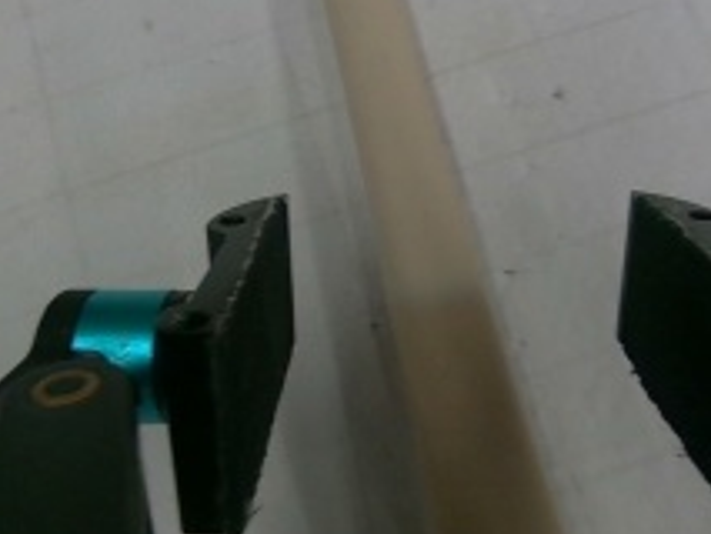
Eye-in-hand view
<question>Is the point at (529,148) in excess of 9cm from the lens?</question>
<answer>yes</answer>
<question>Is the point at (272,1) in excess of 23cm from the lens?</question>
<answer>no</answer>
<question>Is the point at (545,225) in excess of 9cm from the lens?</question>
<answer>yes</answer>
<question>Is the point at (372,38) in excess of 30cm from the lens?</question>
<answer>no</answer>
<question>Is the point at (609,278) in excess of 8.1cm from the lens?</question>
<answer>yes</answer>
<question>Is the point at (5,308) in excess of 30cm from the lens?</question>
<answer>no</answer>
